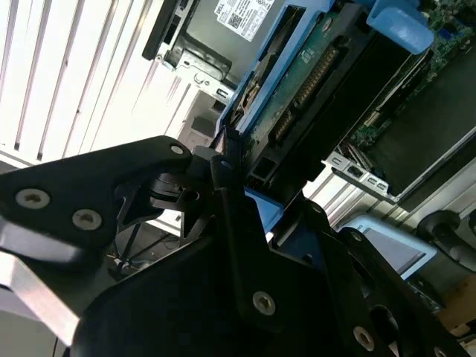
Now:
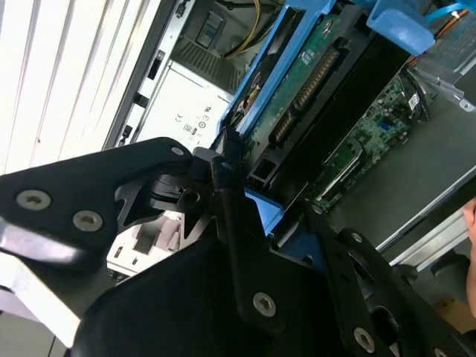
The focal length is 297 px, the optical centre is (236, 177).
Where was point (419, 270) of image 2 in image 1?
[461, 217]
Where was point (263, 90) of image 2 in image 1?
moved
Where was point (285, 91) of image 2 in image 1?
moved
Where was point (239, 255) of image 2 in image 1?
on the gripper
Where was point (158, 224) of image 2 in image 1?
hidden
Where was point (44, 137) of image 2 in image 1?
[72, 56]
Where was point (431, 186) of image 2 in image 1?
out of view
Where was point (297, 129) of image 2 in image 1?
moved
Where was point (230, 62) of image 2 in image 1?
out of view
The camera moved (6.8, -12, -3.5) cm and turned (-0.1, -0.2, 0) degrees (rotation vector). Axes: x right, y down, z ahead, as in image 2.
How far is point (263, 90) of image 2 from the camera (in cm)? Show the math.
In image 1: it moved, so can't triangulate
Estimated depth ≈ 14.5 cm
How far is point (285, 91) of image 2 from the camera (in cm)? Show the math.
In image 1: it moved, so can't triangulate
Estimated depth ≈ 12.4 cm
